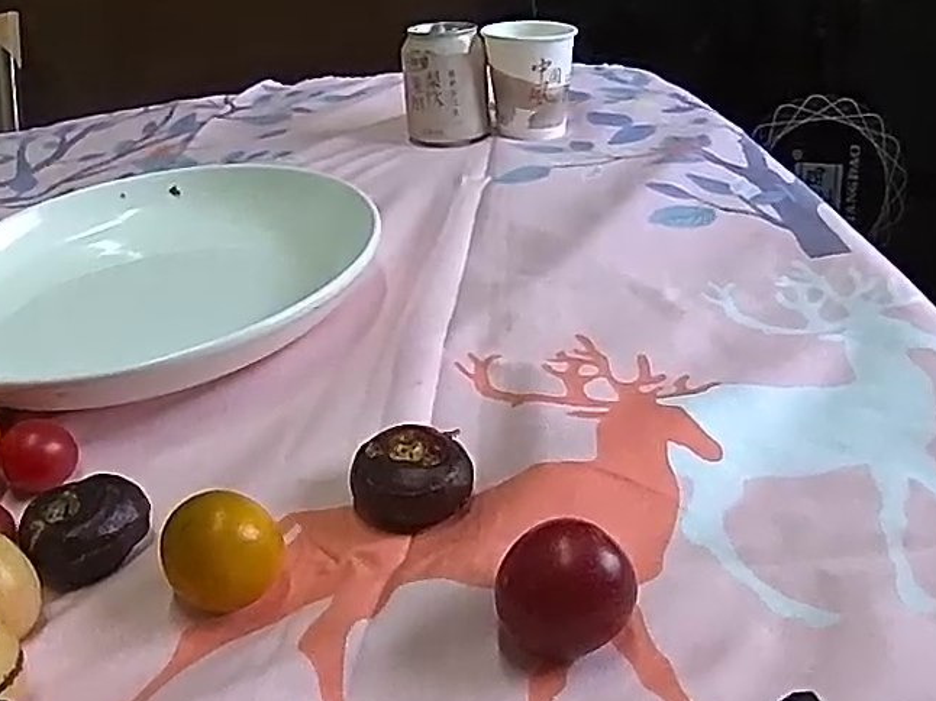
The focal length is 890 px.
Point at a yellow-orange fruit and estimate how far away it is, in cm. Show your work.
Location: (223, 551)
Edges: (165, 576), (278, 524)
Apparent size = sqrt((278 - 165)^2 + (576 - 524)^2) = 124 px
Real size ≈ 3.8 cm
Depth = focal length * real size / apparent size = 890 * 3.8 / 124 = 27.3 cm
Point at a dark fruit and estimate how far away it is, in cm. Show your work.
Location: (412, 478)
Edges: (352, 507), (465, 450)
Apparent size = sqrt((465 - 352)^2 + (507 - 450)^2) = 127 px
Real size ≈ 4.2 cm
Depth = focal length * real size / apparent size = 890 * 4.2 / 127 = 29.4 cm
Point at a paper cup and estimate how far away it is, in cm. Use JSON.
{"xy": [528, 80], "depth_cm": 61.7}
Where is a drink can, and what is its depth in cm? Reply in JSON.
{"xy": [441, 84], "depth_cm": 63.0}
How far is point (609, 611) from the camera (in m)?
0.231
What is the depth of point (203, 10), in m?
1.311
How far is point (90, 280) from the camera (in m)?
0.483
